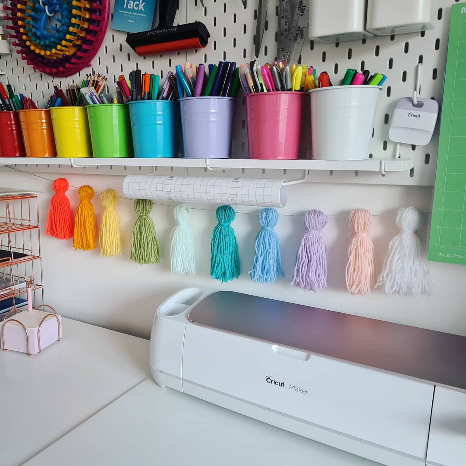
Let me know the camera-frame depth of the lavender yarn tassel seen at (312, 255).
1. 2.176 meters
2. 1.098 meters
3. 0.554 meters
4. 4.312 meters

2

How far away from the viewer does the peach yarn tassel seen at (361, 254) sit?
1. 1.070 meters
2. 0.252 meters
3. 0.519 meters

1

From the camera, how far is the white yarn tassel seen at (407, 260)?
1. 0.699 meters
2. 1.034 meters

2

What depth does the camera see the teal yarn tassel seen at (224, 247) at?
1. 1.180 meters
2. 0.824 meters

1

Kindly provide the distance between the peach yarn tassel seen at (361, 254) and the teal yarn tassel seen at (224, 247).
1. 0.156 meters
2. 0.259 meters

2

